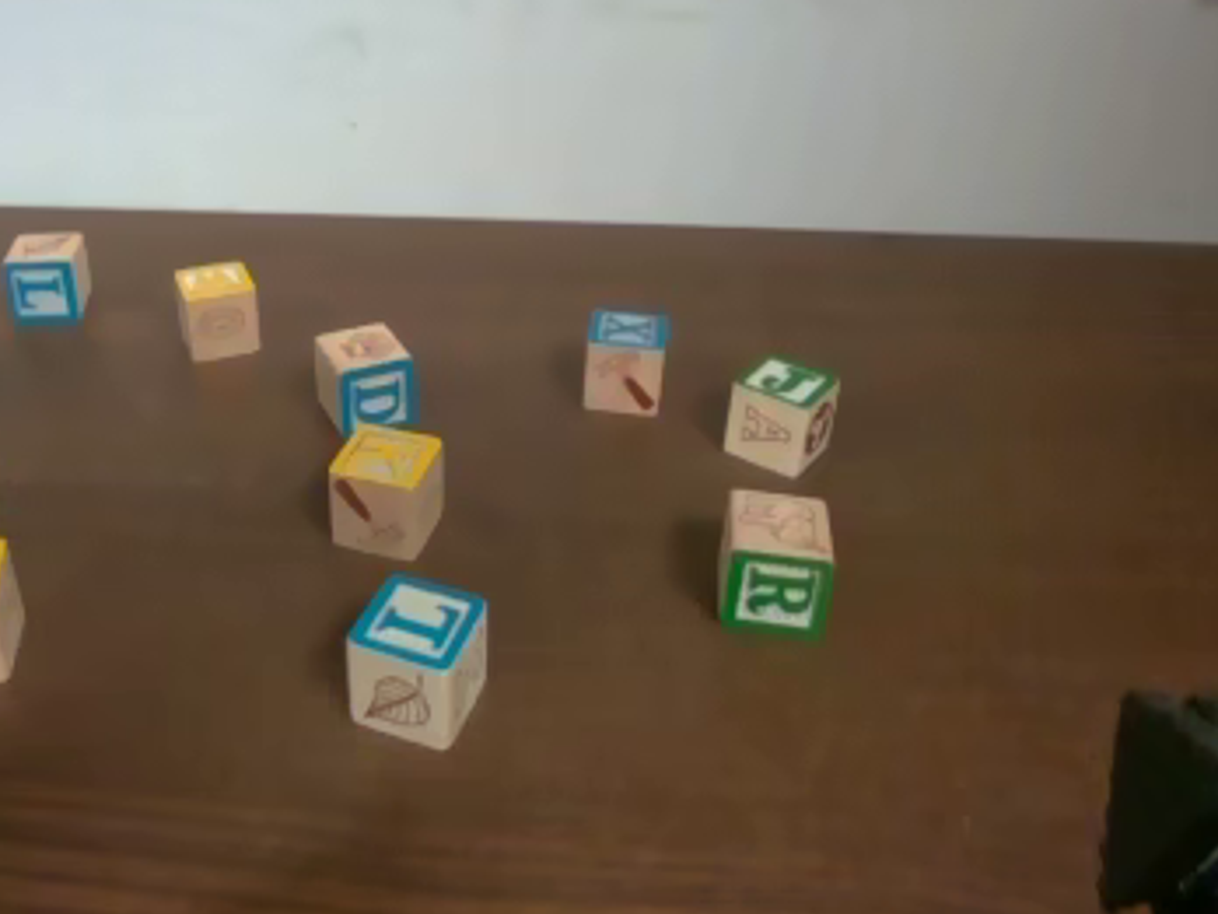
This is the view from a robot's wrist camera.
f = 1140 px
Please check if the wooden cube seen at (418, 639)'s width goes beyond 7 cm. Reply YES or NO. NO.
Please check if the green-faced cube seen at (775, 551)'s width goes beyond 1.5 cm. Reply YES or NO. YES.
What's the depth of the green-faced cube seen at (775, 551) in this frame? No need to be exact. About 34 cm.
